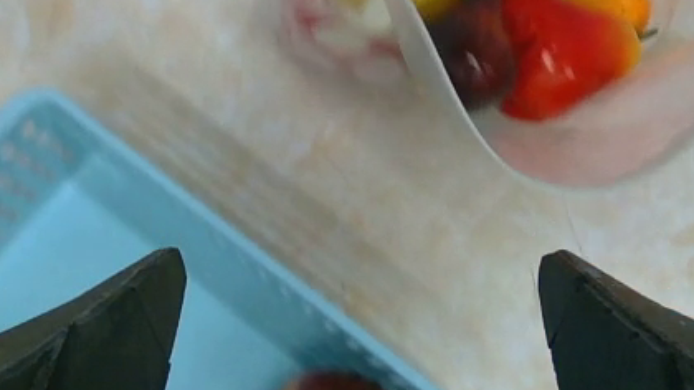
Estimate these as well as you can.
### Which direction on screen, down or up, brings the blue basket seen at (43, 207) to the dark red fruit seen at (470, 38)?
up

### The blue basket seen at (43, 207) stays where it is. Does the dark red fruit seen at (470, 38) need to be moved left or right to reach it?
left

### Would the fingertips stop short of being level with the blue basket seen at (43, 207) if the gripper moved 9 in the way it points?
nope

